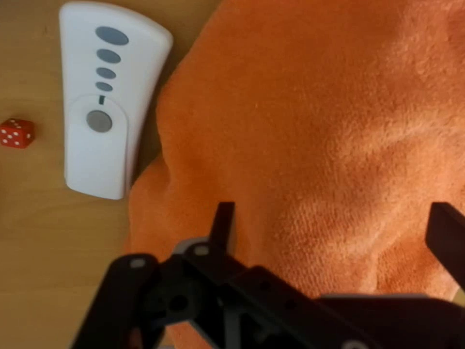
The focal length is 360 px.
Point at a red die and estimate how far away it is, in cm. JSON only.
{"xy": [17, 134], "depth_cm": 24.5}
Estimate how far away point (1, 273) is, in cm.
32.8
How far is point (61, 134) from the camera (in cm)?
25.7
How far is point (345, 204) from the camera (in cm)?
16.4
